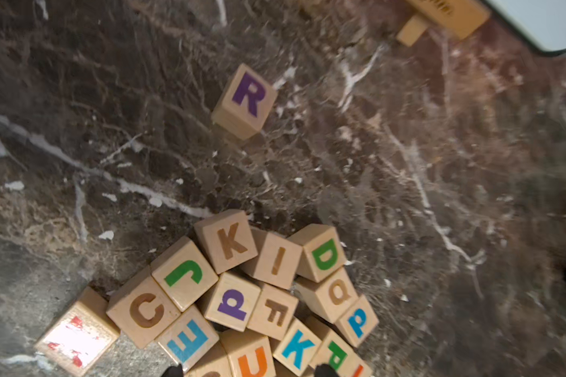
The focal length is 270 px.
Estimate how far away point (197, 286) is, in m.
0.164
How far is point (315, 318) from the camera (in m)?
0.222
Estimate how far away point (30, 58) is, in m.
0.154
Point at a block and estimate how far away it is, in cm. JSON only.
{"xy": [78, 339], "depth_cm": 14.3}
